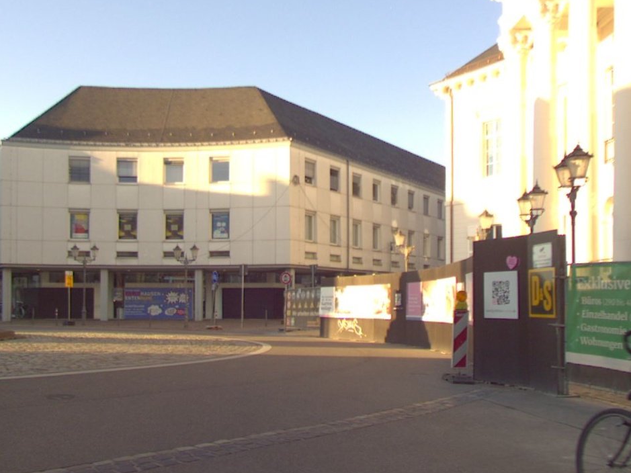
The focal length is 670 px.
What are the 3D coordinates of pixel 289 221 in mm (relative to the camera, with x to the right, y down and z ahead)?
(-1691, -922, 43780)

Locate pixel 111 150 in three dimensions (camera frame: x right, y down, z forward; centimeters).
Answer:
(-1378, -567, 4506)

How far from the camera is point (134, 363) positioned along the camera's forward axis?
44.5 feet

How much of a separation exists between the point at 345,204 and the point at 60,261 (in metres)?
20.4

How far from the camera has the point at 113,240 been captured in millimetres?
44570

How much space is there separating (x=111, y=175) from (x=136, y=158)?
78.7 inches

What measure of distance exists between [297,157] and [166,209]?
9.43 meters

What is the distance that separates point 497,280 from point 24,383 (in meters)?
8.07

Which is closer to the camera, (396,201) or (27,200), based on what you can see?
(27,200)

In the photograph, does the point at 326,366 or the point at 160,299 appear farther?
the point at 160,299

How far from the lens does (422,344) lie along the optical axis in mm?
22093

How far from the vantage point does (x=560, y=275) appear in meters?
10.4

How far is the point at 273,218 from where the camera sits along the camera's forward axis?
44.0 meters

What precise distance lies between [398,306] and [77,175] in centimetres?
2886

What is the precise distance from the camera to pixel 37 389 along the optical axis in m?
9.58

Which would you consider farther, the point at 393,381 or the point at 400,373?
the point at 400,373

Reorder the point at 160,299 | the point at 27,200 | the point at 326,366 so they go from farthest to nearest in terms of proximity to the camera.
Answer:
1. the point at 160,299
2. the point at 27,200
3. the point at 326,366

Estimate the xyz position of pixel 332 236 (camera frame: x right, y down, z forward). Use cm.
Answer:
(122, -1, 4926)

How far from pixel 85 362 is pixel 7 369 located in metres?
1.85

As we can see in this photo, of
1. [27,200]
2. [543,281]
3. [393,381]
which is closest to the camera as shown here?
[543,281]

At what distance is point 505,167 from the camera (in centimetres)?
2836

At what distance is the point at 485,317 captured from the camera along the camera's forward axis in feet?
39.5

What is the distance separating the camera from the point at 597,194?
2201cm
